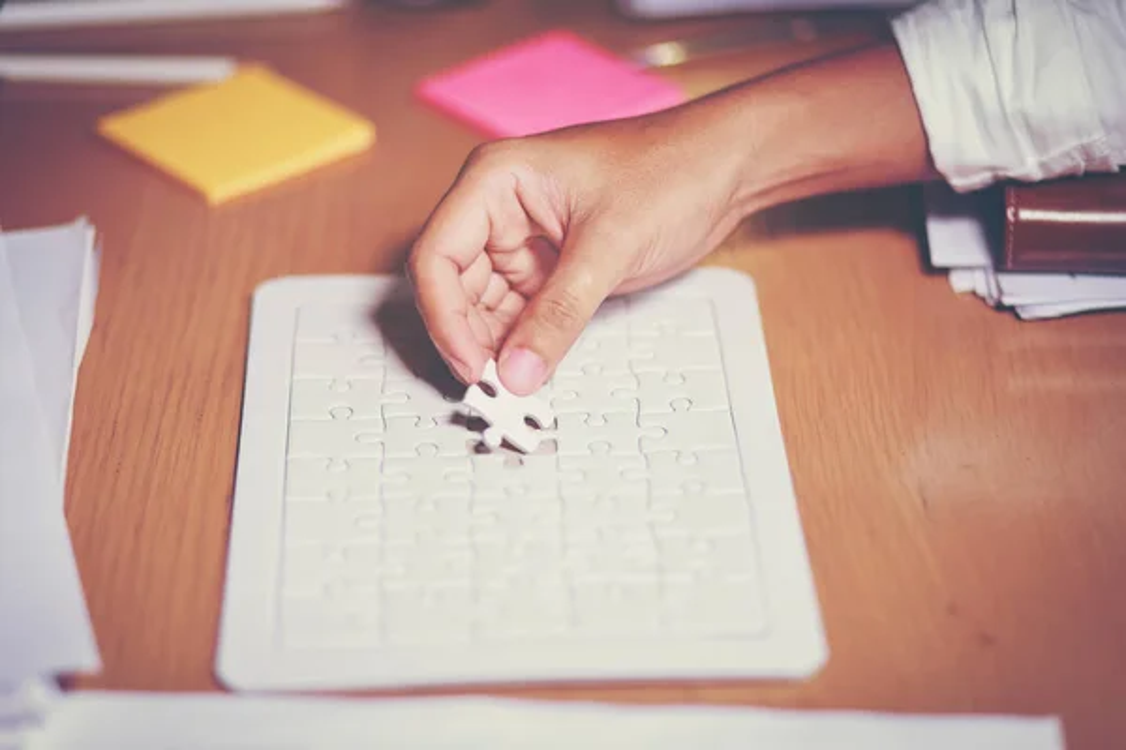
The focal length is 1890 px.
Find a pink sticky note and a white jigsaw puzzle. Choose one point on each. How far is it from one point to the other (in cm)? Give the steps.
Pink sticky note: at (547, 87), depth ≈ 68.7 cm
White jigsaw puzzle: at (520, 505), depth ≈ 51.2 cm
Offset in the image plane ≈ 14.0 cm
Depth offset = 68.7 − 51.2 = 17.5 cm
Distance = √(offset in the image plane² + depth offset²) = √(14.0² + 17.5²) = 22.4 cm
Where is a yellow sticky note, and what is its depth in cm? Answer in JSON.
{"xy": [239, 134], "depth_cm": 65.9}
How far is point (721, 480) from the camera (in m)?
0.52
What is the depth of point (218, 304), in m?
0.59
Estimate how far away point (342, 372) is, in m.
0.56
